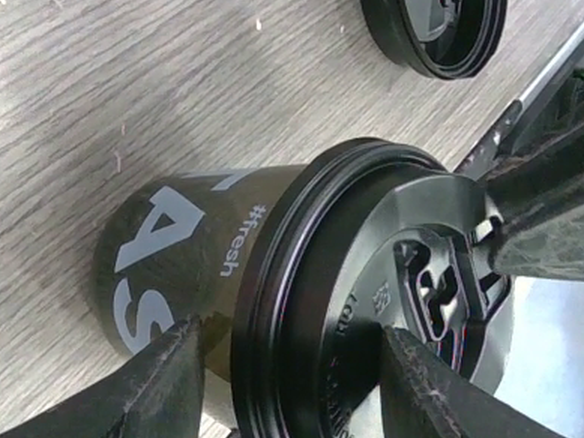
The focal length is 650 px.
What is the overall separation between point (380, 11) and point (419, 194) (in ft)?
0.522

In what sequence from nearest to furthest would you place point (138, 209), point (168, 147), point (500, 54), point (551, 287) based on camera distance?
1. point (138, 209)
2. point (168, 147)
3. point (500, 54)
4. point (551, 287)

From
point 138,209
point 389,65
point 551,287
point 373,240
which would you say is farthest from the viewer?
point 551,287

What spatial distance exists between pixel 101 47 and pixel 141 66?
0.049 feet

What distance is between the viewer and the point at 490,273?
17.0 centimetres

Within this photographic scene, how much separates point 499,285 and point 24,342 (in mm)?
136

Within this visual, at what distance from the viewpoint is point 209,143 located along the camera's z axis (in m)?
0.233

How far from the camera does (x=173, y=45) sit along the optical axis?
217 mm

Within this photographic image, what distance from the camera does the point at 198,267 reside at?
153 millimetres

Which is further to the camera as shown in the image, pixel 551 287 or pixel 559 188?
pixel 551 287

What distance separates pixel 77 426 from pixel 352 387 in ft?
0.216

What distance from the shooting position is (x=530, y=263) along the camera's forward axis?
157mm

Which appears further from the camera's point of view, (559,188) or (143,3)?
(143,3)

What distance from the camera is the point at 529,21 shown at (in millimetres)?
416

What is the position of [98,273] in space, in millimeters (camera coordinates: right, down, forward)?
(-59, 17, 199)

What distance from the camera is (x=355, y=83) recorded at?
0.290 metres

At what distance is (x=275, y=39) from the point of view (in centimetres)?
25.2

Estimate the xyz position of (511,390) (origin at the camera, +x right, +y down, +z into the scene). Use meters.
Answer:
(0.158, 0.124, 0.458)

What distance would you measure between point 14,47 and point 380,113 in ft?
0.568

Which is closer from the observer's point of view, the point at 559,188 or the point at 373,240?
the point at 373,240

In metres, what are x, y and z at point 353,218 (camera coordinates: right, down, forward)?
(0.013, 0.000, 0.132)

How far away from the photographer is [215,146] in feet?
0.768
